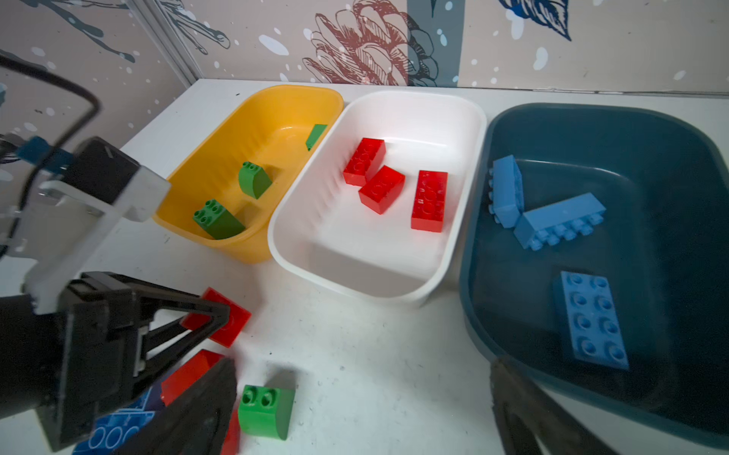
Is the square light blue brick near x=583, y=296 on the left or right of the gripper as seen in the photo?
right

what in-plane offset gets the end effector aligned with the yellow rounded plastic tub near x=264, y=131 in the wrist cam view
Give it in meters. No need to be exact. Count right and down as positive.
[-0.15, -0.03]

Are my finger tips less than 0.2 m off from the dark teal plastic tub near x=634, y=157? (yes/no)
No.

